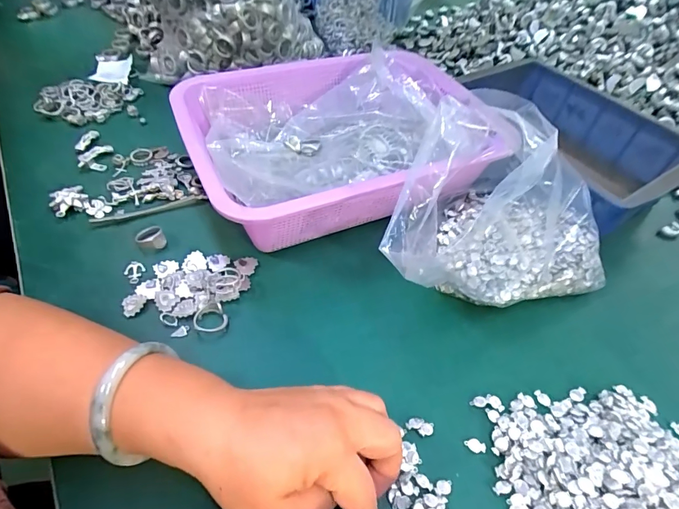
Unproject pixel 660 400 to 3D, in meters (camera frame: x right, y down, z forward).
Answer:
(0.249, 0.113, 0.304)

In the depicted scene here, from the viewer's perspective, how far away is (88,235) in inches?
14.20

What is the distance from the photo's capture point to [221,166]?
0.34 meters

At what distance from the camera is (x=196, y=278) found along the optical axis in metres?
0.33

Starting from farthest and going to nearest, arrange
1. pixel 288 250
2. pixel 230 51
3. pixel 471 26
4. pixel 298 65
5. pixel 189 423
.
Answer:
pixel 471 26 > pixel 230 51 > pixel 298 65 > pixel 288 250 > pixel 189 423

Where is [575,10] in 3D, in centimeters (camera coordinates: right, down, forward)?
(35.9, -37.0, 59.5)

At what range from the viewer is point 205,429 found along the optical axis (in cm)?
20.6

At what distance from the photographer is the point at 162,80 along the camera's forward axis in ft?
1.73

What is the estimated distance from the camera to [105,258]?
1.125ft

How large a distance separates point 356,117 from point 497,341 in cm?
26.7

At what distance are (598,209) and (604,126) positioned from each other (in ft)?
0.59

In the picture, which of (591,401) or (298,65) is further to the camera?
(298,65)

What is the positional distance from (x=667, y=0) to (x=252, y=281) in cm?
70.1

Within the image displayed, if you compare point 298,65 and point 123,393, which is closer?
point 123,393

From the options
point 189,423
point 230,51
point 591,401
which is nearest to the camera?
point 189,423

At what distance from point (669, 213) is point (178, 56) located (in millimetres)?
628

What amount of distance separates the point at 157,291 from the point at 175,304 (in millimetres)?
22

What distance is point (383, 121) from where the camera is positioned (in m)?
0.41

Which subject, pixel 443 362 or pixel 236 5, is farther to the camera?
pixel 236 5

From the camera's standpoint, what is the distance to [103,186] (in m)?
0.40

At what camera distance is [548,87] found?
0.53 meters

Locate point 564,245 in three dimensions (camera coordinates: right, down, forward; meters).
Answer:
(0.196, -0.008, 0.341)

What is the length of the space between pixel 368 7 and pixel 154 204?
0.55 m
